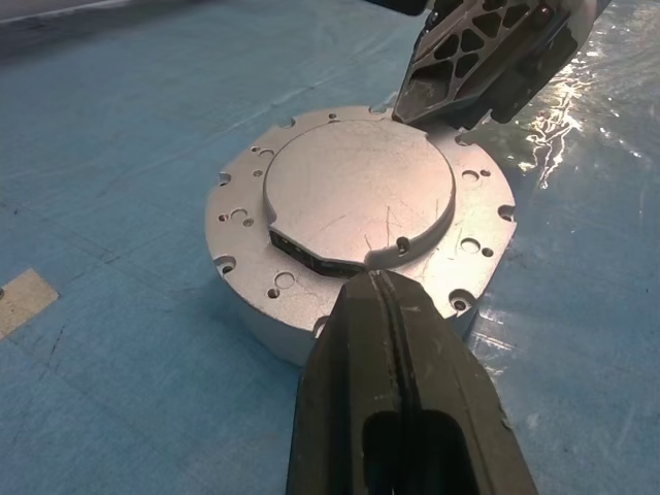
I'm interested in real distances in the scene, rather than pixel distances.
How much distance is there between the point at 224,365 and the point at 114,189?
0.423 feet

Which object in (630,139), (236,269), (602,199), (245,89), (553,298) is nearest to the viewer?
(236,269)

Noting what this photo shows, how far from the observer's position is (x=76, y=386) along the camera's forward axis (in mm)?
127

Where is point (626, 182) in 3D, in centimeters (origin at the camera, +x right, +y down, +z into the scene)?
(15.4, -3.7, 21.0)

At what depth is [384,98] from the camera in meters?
0.282

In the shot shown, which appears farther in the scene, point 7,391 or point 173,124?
point 173,124

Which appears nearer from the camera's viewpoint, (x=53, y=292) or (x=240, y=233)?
(x=240, y=233)

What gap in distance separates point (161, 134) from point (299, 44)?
19.6 centimetres

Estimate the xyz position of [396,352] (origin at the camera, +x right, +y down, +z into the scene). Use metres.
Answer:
(0.010, 0.016, 0.066)

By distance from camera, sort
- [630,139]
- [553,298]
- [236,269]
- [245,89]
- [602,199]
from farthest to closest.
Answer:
1. [245,89]
2. [630,139]
3. [602,199]
4. [553,298]
5. [236,269]

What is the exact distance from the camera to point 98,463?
0.363 feet

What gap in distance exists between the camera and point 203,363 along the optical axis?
0.431 feet

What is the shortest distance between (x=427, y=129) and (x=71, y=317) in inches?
5.81

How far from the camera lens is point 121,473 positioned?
0.357 ft

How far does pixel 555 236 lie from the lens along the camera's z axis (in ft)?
0.585

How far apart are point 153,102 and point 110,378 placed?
0.738 ft

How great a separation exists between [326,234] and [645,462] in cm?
10.7

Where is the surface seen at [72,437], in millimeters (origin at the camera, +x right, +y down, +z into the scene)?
(-75, 54, 116)

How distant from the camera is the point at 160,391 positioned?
126 millimetres

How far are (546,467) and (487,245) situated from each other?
2.46 inches

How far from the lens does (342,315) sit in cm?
7.6

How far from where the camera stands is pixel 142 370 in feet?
0.429

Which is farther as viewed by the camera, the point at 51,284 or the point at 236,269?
the point at 51,284
